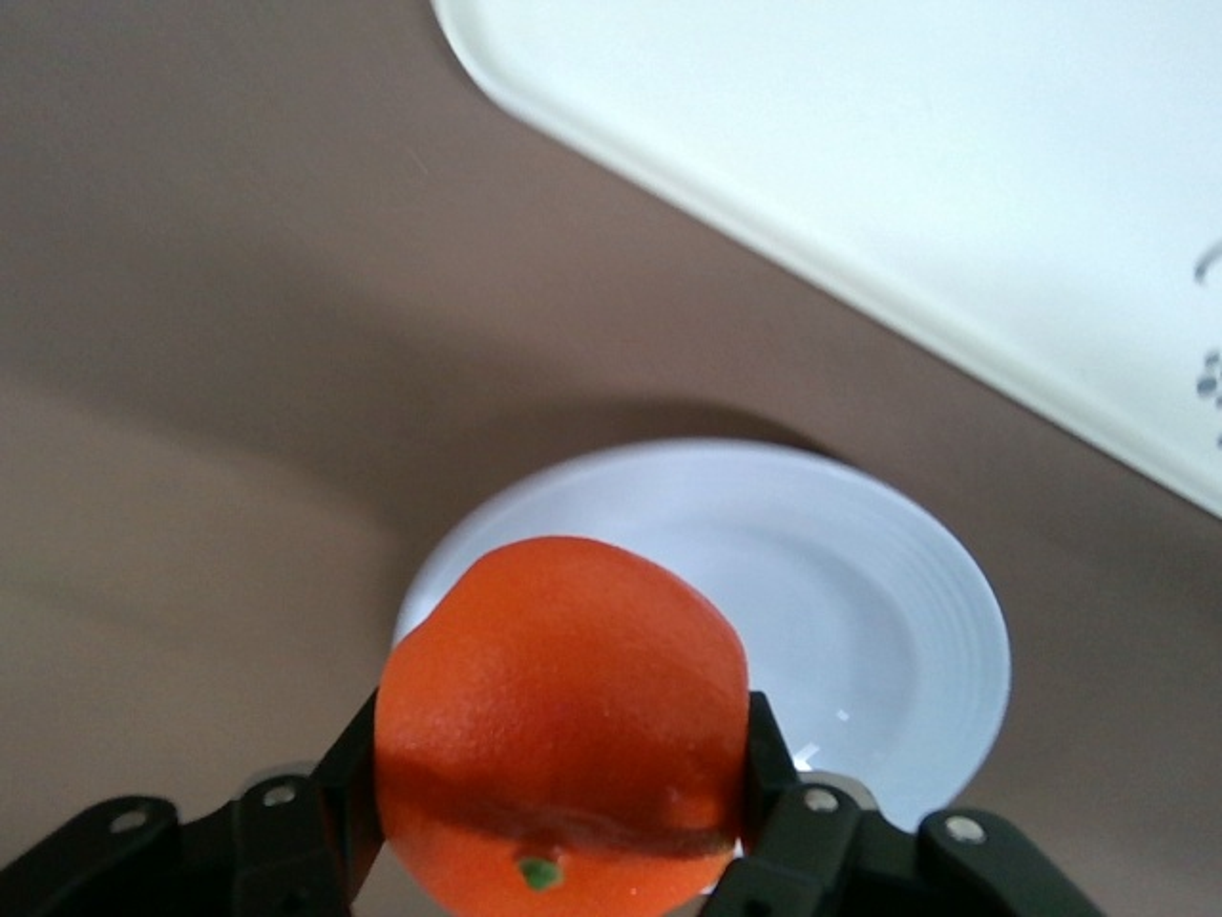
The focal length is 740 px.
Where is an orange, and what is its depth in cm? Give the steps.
Position in the image: (562, 715)
Edge pixels: (375, 726), (745, 726)
Size in pixels = 745 − 375 = 370 px
Physical size ≈ 6.6 cm
Depth = focal length × physical size ÷ size in pixels = 740 × 6.6 ÷ 370 = 13.2 cm
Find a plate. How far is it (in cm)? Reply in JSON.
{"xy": [863, 612], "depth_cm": 27.7}
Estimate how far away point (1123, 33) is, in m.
0.188
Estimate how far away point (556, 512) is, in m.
0.253
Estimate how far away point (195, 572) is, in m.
0.288
